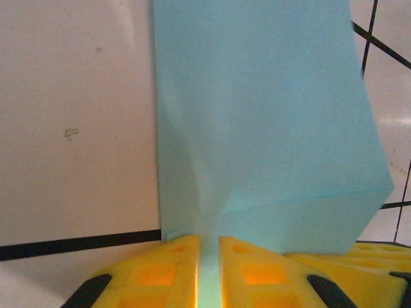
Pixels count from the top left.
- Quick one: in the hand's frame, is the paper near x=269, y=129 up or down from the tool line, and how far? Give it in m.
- up 0.035 m
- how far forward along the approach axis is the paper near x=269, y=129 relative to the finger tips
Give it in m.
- 0.032 m
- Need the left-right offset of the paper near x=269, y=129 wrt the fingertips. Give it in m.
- right 0.026 m
